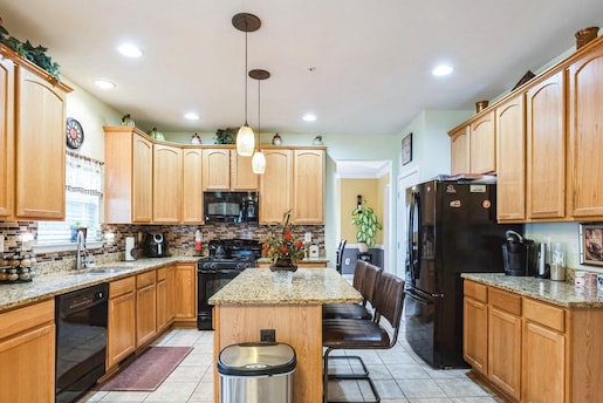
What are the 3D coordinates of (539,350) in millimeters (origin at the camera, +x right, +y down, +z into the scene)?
(1471, 926, 2040)

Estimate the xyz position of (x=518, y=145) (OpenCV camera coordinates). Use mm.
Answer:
(1728, -438, 2726)

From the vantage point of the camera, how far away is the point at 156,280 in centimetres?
375

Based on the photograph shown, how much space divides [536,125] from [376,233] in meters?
5.76

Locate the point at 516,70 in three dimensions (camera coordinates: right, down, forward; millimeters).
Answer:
(1858, -1118, 2985)

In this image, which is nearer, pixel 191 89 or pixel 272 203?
pixel 191 89

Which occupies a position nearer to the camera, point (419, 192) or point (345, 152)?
point (419, 192)

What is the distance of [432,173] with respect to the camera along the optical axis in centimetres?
392

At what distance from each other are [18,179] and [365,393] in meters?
2.85

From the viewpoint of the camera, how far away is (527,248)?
2725 millimetres

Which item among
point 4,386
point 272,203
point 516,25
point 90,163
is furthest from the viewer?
point 272,203

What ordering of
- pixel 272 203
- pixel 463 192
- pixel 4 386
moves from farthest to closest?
pixel 272 203
pixel 463 192
pixel 4 386

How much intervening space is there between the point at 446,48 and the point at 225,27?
1624mm

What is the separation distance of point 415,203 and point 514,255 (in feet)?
3.23

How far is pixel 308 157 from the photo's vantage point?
4611 millimetres

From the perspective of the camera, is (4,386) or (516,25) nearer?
(4,386)

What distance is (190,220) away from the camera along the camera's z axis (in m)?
4.61

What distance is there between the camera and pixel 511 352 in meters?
2.30

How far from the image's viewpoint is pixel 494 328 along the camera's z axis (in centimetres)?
249

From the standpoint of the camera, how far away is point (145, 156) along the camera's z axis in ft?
13.8

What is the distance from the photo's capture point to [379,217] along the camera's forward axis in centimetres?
829

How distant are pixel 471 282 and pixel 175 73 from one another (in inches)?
124

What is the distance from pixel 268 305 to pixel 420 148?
2.93 m
